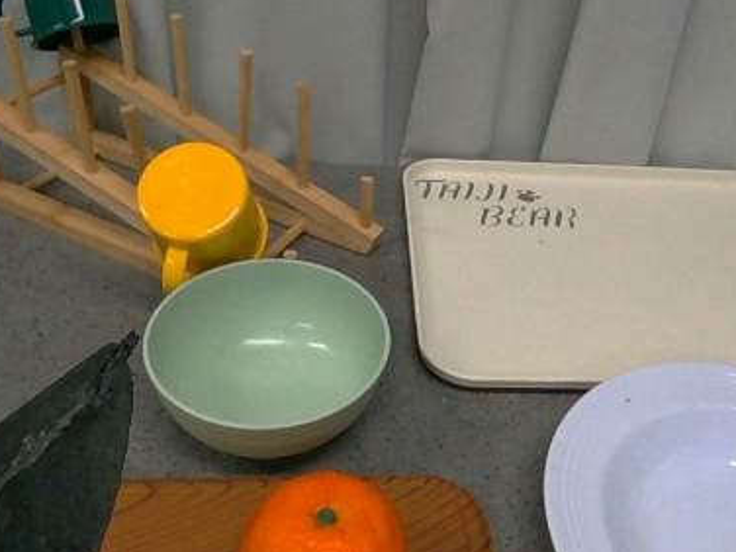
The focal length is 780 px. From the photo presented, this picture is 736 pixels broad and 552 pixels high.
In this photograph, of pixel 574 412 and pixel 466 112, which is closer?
pixel 574 412

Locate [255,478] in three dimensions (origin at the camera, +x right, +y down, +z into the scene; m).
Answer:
(-0.059, 0.107, 0.419)

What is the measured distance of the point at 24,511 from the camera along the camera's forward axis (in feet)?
0.25

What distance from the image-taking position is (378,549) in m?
0.32

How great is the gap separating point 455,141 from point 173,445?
0.38 m

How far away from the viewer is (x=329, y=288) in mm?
491

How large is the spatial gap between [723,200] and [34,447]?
0.72 meters

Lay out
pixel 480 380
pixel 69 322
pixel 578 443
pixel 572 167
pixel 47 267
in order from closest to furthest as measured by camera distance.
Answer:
pixel 578 443
pixel 480 380
pixel 69 322
pixel 47 267
pixel 572 167

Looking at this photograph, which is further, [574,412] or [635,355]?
[635,355]

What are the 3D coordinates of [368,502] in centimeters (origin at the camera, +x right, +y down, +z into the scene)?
(0.1, 9.4, 33.1)

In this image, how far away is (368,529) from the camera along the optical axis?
0.32 m

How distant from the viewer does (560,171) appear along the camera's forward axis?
713 mm

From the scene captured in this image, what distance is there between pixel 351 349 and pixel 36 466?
40.3 cm

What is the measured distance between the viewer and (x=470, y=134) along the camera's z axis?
0.70 meters

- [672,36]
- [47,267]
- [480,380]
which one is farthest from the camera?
[672,36]

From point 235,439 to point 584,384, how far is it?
0.736 feet

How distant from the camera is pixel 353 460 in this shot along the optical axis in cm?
45.1

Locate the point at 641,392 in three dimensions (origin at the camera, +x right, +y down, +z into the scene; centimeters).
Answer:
(16.0, 6.8, 45.9)

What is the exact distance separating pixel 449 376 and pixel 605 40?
327mm

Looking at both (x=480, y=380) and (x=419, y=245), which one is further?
(x=419, y=245)

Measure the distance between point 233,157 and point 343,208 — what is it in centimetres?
15.0

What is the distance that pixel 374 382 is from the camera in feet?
1.38

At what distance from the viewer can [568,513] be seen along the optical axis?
389mm
